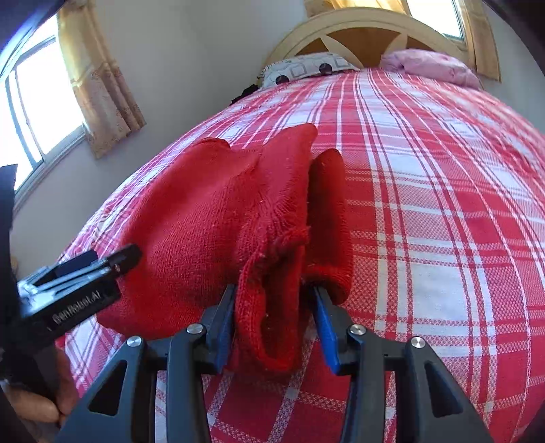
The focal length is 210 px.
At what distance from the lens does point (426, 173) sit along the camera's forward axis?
18.0 centimetres

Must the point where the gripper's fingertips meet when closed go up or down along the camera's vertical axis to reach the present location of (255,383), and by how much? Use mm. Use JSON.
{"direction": "down", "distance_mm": 50}

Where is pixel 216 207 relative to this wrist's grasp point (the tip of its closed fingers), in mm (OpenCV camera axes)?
(-43, -57, 17)

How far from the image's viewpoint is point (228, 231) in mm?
127

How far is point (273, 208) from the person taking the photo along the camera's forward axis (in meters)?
0.117

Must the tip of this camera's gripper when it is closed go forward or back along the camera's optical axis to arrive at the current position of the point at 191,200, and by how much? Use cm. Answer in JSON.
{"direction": "forward", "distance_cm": 4.5}

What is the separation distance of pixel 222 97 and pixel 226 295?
83.76 inches

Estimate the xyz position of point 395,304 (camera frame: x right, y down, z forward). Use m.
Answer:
(0.076, 0.043, 0.110)

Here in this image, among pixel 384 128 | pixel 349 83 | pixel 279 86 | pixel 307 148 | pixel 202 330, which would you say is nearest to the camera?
pixel 202 330

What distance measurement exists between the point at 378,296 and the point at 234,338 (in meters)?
0.090

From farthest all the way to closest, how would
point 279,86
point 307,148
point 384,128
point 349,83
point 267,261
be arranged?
point 279,86 → point 349,83 → point 384,128 → point 307,148 → point 267,261

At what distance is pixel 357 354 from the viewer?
0.208 ft

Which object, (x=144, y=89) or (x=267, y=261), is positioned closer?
(x=267, y=261)

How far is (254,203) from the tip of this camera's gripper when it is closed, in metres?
0.060

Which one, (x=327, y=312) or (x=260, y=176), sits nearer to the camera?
(x=327, y=312)

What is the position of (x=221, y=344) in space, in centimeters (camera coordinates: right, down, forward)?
(-2.0, 4.2, 7.1)

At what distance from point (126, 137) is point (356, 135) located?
1391 mm

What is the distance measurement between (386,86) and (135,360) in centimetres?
85.7

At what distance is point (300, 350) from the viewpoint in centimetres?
10.8

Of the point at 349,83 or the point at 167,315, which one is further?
the point at 349,83

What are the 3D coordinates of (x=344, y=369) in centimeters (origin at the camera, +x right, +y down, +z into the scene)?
(2.5, 4.8, 6.1)

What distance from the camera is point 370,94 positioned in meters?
0.450

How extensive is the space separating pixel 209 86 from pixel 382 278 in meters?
2.122

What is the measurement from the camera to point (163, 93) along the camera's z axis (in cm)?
116.4

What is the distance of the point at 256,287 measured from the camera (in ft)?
0.306

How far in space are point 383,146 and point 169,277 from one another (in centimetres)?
28.3

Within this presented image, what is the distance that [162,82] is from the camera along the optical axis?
112.7cm
